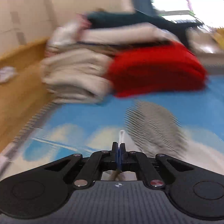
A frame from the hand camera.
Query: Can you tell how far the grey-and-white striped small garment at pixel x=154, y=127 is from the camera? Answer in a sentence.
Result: The scene depth at the grey-and-white striped small garment at pixel x=154, y=127 is 483 mm.
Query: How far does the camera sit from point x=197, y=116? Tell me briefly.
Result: The z-distance from the camera to point x=197, y=116 is 484 mm.
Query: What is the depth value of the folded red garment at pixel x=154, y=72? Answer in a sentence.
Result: The range from the camera to the folded red garment at pixel x=154, y=72 is 635 mm.
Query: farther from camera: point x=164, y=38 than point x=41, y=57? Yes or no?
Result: No
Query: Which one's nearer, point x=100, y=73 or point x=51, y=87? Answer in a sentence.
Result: Of point x=100, y=73 and point x=51, y=87, the shallower in depth is point x=100, y=73.
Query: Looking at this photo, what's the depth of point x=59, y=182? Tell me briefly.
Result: Point x=59, y=182 sits 55 mm from the camera.
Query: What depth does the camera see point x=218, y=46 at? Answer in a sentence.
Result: The distance from the camera to point x=218, y=46 comes out to 792 mm.
